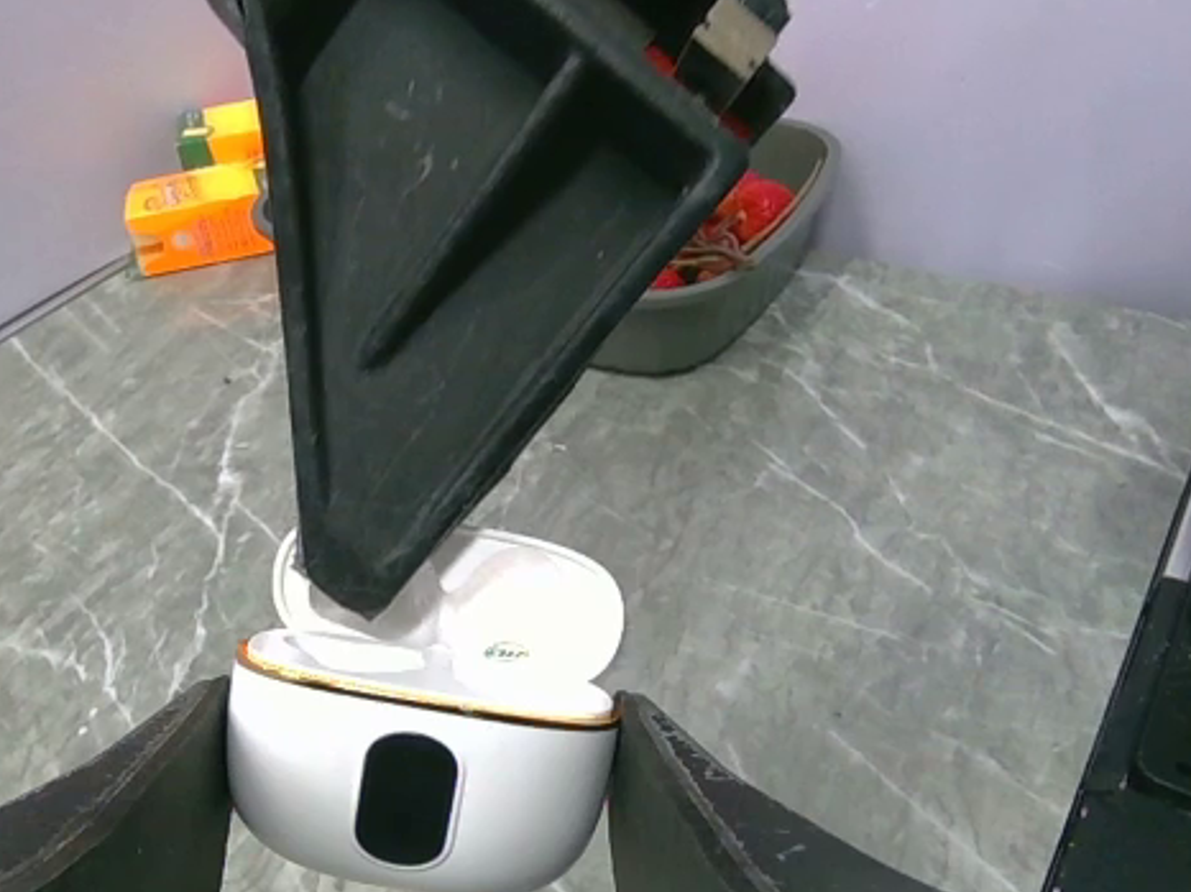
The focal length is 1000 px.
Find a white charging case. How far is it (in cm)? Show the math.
Pixel: (422, 806)
Edges: (230, 697), (617, 720)
Span in the image = √((617 − 230)² + (720 − 697)²) = 388 px
Physical span ≈ 5.2 cm
Depth = focal length × physical span ÷ span in the image = 1000 × 5.2 ÷ 388 = 13.4 cm
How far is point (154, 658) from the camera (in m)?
0.470
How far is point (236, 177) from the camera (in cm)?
75.2
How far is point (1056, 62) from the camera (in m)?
0.563
